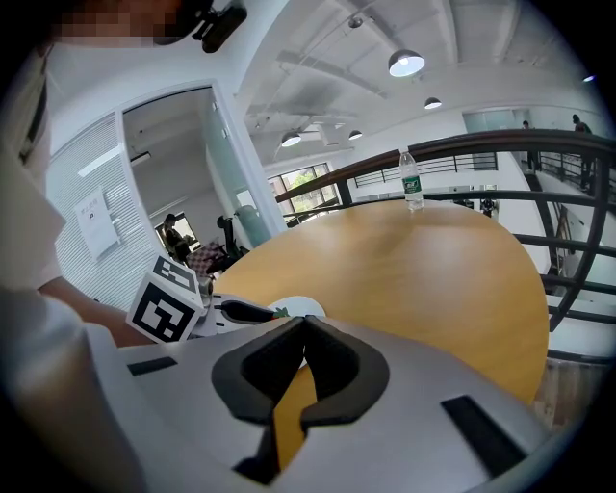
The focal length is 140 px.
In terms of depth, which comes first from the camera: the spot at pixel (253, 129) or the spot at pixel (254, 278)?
The spot at pixel (254, 278)

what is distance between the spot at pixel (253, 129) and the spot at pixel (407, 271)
About 4.91 m

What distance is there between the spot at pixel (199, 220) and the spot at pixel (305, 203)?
About 3.65 m

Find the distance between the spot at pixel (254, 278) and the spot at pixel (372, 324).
About 0.38 m

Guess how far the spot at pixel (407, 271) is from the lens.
About 0.24 m

